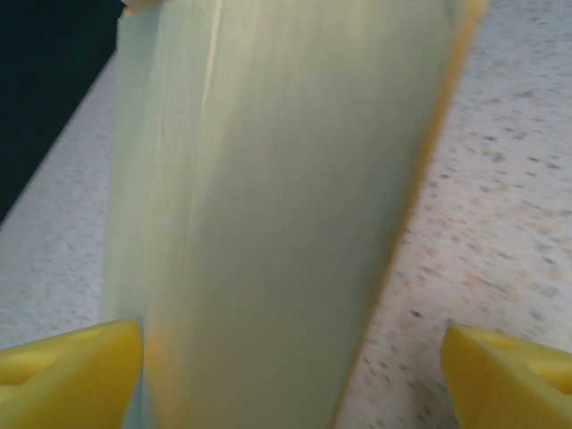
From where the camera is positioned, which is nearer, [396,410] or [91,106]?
[396,410]

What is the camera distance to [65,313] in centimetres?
25.9

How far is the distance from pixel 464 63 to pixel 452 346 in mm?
140

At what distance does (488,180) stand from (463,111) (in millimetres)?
38

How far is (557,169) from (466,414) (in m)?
0.10

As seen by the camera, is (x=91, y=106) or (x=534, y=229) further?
(x=91, y=106)

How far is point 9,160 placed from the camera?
1.308ft

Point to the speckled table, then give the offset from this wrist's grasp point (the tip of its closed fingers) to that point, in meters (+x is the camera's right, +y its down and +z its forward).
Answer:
(500, 179), offset (0.084, -0.048, 0.043)

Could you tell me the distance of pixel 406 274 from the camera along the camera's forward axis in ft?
0.46

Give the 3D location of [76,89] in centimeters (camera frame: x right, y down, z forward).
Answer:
(-26.3, -15.6, 43.2)

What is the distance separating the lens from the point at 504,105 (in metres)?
0.15

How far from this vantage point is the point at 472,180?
142mm

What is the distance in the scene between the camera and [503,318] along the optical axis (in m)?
0.12

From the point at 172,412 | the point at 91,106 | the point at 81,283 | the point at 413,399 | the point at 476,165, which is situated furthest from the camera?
the point at 91,106

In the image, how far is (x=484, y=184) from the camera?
13.9 centimetres

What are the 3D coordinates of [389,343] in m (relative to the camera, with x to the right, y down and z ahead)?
(0.040, 0.050, 0.133)

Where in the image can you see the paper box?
[277,206]

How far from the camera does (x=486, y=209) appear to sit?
135 mm

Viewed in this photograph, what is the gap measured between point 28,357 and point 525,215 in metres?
0.15
